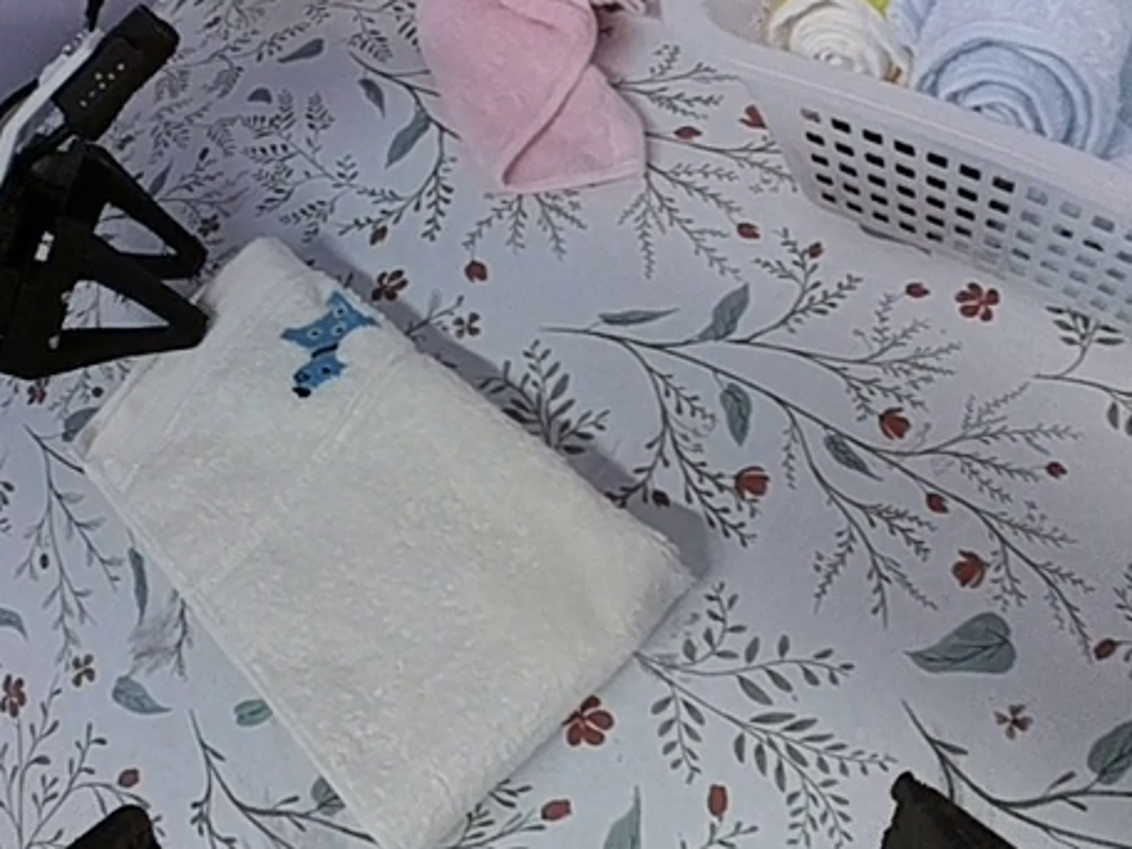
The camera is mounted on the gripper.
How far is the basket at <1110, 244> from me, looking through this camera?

roughly 0.20 metres

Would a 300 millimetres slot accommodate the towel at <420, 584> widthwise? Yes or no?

yes

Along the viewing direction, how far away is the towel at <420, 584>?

roughly 0.27 metres

